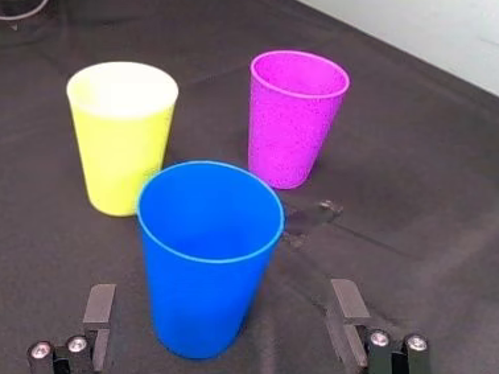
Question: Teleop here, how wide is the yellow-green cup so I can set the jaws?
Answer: 5.4 cm

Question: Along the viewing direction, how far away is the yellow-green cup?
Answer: 28.2 cm

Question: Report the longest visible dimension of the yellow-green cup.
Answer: 9.5 cm

